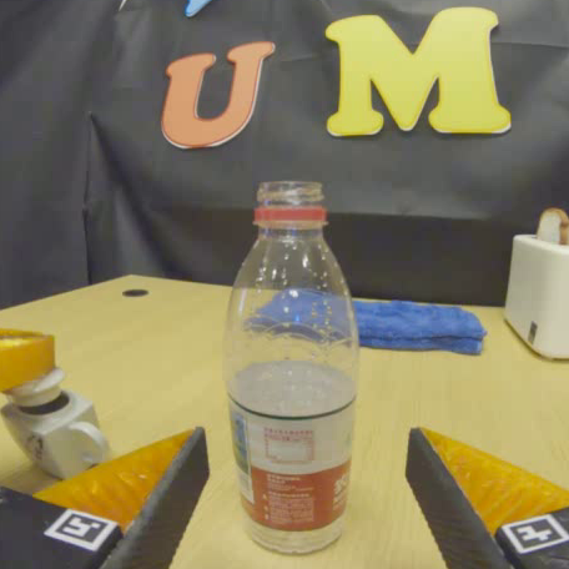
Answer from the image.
The bottle seen at (292, 321) measures 5.5 centimetres across.
